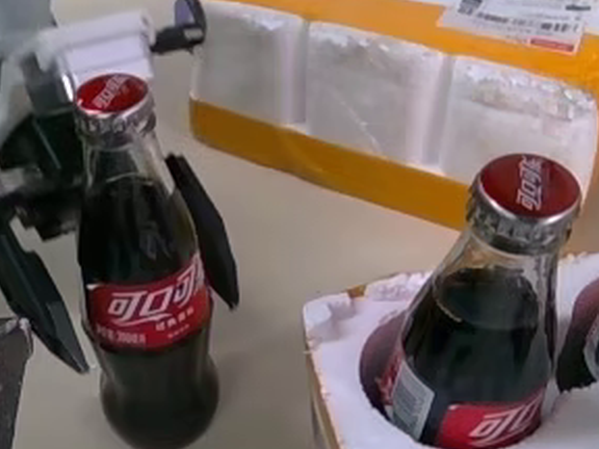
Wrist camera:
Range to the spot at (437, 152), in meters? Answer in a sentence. Looking through the camera, the spot at (437, 152) is about 0.458 meters away.
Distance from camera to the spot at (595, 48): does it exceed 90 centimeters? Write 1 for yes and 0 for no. 0
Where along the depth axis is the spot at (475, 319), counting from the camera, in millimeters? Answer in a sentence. In camera coordinates, the spot at (475, 319) has a depth of 242 millimeters.
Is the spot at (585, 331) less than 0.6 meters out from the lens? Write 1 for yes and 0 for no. 1
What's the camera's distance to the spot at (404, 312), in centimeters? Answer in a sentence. Along the camera's viewing axis, the spot at (404, 312) is 30.3 centimeters out.
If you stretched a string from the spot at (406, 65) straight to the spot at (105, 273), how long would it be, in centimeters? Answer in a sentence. The actual distance between the spot at (406, 65) and the spot at (105, 273) is close to 21.8 centimeters.
